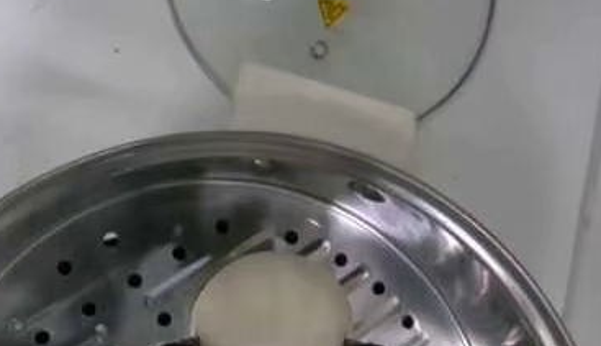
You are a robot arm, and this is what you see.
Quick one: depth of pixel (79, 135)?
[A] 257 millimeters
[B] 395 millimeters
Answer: B
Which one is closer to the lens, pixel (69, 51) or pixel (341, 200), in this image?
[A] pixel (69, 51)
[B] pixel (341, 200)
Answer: B
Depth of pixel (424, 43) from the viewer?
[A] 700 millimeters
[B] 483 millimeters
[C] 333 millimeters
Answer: B
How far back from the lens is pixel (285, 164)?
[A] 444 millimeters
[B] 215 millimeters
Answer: B
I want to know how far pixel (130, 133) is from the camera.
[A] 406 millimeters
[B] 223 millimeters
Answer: A
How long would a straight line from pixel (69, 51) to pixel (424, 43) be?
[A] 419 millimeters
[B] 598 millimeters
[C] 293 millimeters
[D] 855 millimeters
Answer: C
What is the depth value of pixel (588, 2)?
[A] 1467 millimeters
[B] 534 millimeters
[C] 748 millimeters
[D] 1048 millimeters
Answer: B
